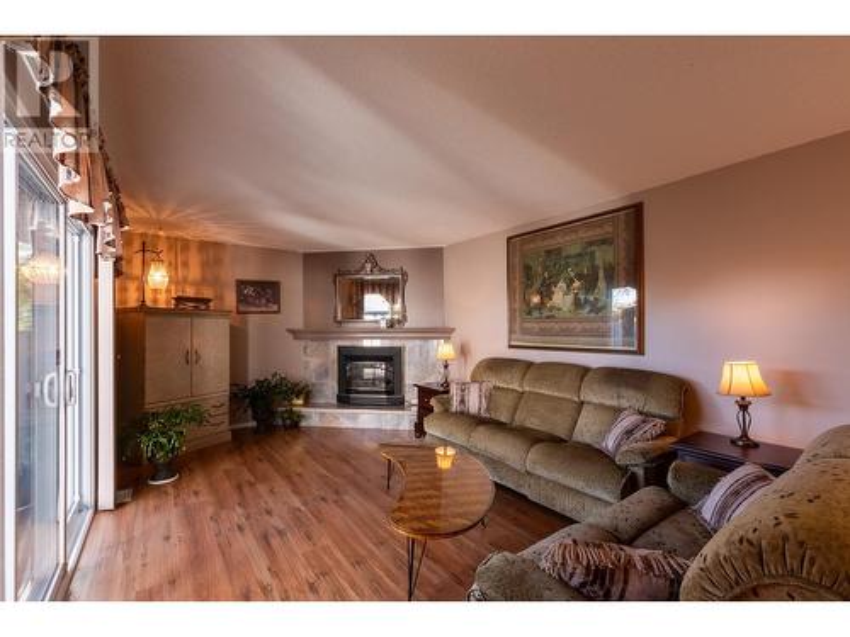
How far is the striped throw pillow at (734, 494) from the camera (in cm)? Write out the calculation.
Edge pixels: (700, 521), (761, 466)
Real size: about 34.8 cm
Size in the image = sqrt((761 - 700)^2 + (521 - 466)^2) = 82 px
Focal length: about 380 px
Distance from the camera = focal length * real size / size in the image = 380 * 34.8 / 82 = 161.3 cm
